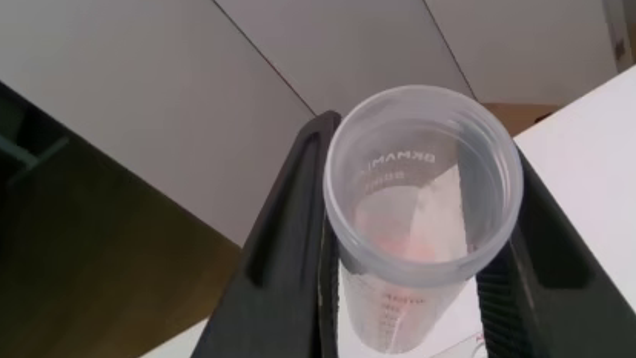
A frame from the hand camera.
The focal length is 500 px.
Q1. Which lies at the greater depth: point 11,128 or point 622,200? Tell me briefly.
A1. Point 11,128.

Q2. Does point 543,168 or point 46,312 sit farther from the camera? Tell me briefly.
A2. Point 46,312 is the farther one.

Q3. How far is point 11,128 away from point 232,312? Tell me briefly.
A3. approx 368.0 centimetres

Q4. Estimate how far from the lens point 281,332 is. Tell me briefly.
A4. Its depth is about 7.4 centimetres.

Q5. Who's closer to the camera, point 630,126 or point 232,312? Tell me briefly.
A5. That's point 232,312.

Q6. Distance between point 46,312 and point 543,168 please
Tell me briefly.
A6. 231.4 centimetres or so.

